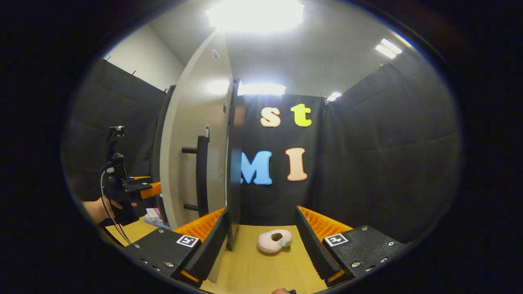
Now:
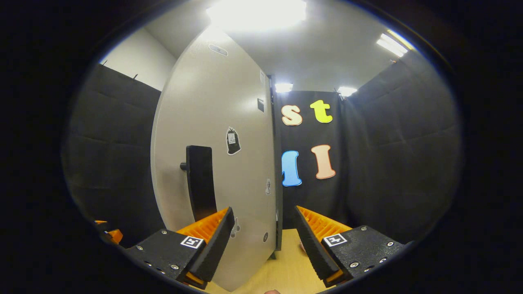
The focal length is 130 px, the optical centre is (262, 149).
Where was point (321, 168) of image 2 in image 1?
[293, 170]
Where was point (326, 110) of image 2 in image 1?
[306, 114]
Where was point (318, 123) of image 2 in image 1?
[295, 126]
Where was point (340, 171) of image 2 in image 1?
[312, 174]
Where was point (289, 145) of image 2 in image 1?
[263, 145]
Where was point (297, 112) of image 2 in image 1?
[277, 114]
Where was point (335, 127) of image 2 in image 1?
[313, 131]
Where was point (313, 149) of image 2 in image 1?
[287, 151]
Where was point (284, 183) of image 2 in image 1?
[255, 181]
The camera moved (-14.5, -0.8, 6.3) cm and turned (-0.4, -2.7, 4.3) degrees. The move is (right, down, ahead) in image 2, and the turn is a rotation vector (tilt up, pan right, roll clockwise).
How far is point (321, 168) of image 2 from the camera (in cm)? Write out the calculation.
Same point in image 1: (293, 170)
Lens distortion: too large to triangulate
Depth ≈ 88.3 cm
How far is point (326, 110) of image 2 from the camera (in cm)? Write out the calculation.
Same point in image 1: (306, 114)
Lens distortion: too large to triangulate
Depth ≈ 101.4 cm
